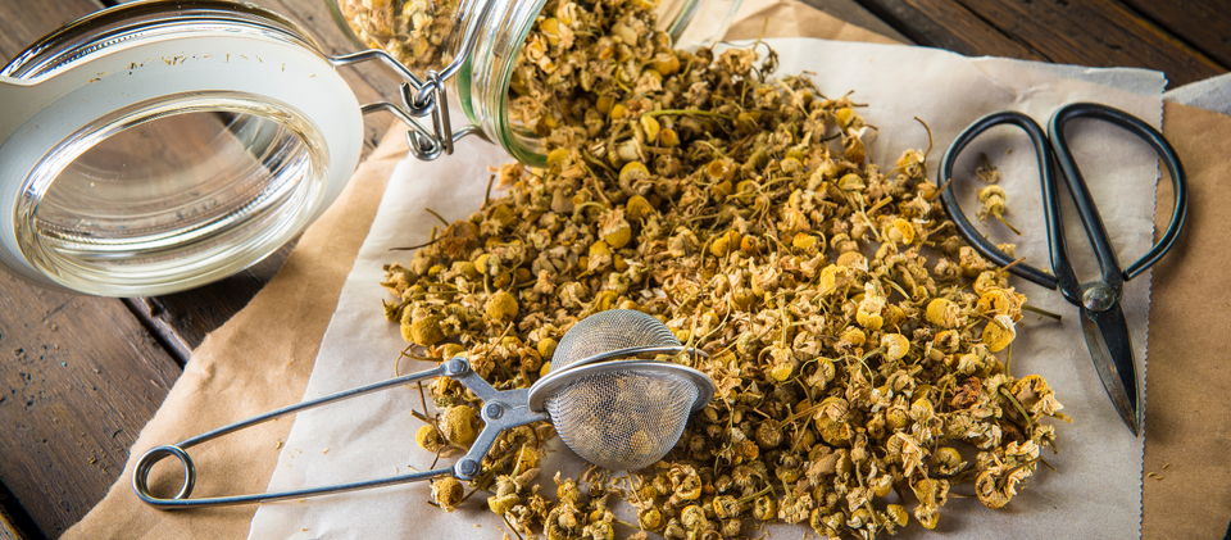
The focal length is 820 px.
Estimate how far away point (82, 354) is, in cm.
25.3
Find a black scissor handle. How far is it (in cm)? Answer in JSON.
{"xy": [1085, 191], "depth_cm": 24.9}
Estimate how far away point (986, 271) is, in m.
0.243
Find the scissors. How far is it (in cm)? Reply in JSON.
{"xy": [1063, 272], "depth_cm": 23.6}
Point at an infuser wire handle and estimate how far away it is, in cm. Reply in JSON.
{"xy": [463, 468], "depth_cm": 21.0}
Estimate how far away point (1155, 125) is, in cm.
26.3
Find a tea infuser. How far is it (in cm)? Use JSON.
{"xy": [568, 396], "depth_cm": 21.1}
